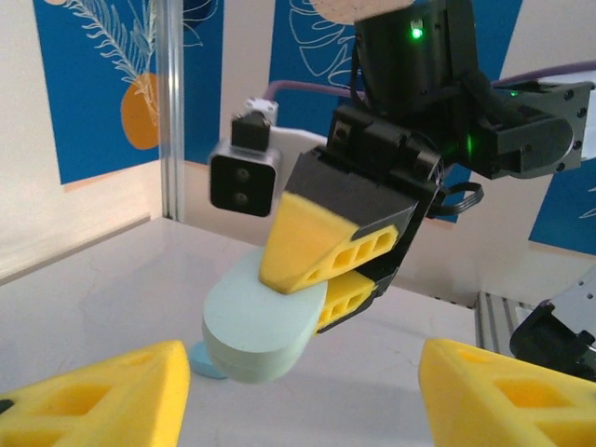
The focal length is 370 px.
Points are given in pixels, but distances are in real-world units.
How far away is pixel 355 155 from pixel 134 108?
0.71 m

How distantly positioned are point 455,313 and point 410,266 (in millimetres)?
144

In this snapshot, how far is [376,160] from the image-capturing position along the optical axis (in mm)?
177

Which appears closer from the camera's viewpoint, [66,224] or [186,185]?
[66,224]

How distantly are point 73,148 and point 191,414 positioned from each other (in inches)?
20.22

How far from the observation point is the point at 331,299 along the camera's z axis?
0.565ft

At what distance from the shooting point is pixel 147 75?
0.77m

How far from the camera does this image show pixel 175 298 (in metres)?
0.59

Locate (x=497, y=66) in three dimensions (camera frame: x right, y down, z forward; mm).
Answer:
(325, -255, 592)

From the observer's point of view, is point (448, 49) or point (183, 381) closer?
point (183, 381)

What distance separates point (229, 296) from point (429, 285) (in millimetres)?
691

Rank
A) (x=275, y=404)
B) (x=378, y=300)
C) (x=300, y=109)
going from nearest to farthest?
(x=275, y=404), (x=378, y=300), (x=300, y=109)

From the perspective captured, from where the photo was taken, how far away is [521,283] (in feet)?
2.24

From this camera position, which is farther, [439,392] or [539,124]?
[539,124]

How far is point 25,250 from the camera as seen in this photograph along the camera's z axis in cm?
61.3

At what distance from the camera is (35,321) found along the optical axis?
19.80 inches

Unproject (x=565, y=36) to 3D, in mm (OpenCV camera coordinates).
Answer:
(404, -281, 549)

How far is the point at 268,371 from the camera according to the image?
0.12 metres

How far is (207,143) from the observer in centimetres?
84.5

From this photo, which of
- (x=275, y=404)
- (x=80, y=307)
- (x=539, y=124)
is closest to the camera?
(x=539, y=124)

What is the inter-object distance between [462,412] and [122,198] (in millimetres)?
830

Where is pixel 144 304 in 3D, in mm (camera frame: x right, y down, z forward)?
(-238, 127, 563)

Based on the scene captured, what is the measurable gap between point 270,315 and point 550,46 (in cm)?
66.0
